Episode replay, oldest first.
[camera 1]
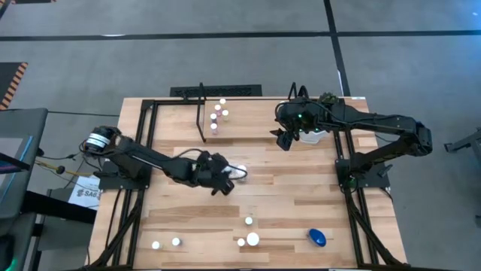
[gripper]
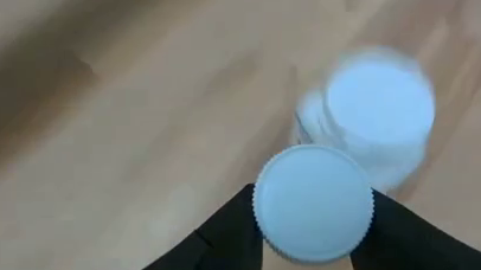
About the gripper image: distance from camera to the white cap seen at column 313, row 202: 0.082 metres
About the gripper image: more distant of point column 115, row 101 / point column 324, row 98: point column 115, row 101
